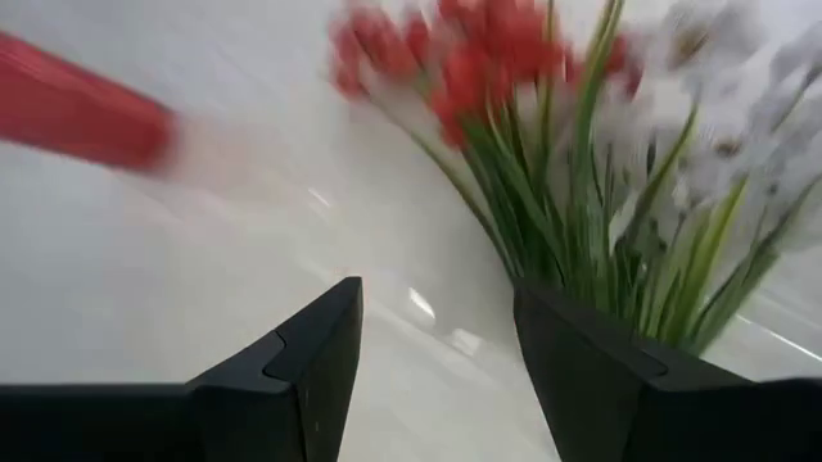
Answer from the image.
Question: The red vase @ x=72, y=114 on the left side of the tool?
Answer: Yes.

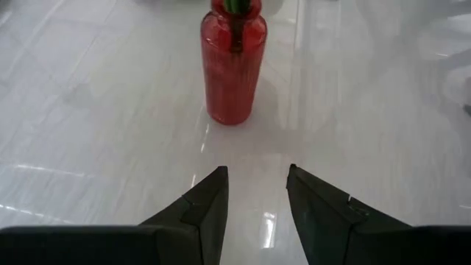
Question: The red vase @ x=232, y=32 on the left side of the tool?
Answer: Yes.

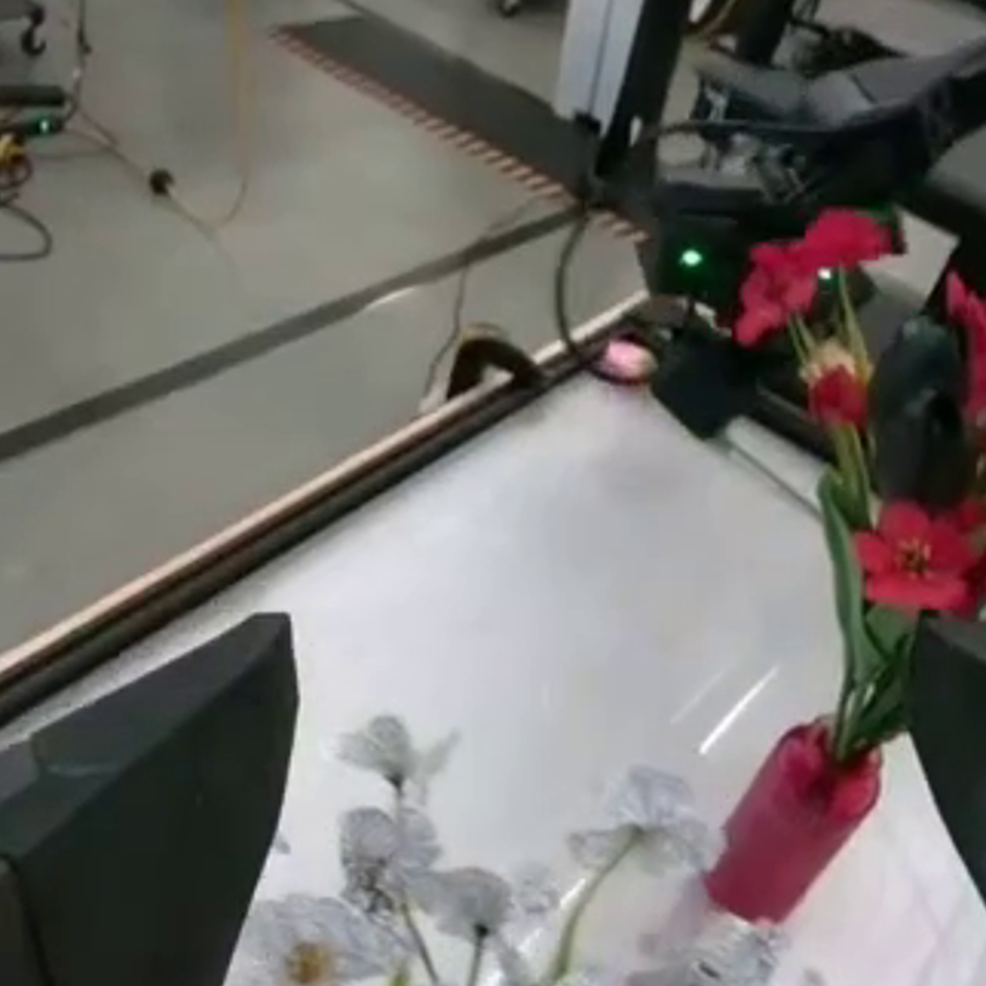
Question: The red vase @ x=806, y=800 on the left side of the tool?
Answer: No.

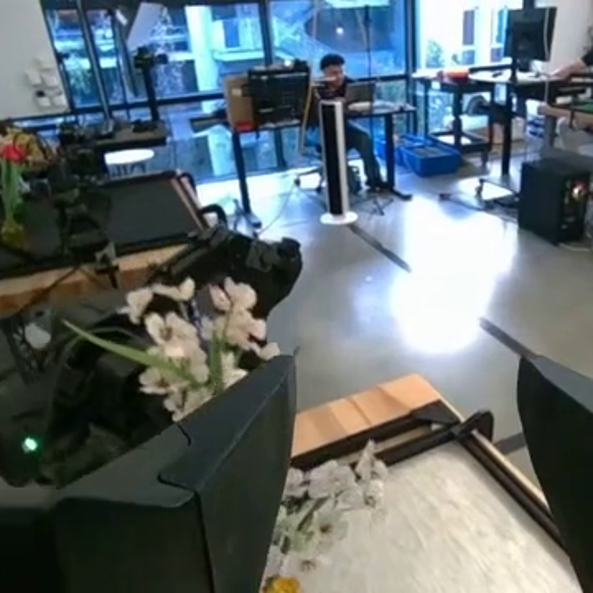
Question: The leaf @ x=135, y=354 on the left side of the tool?
Answer: Yes.

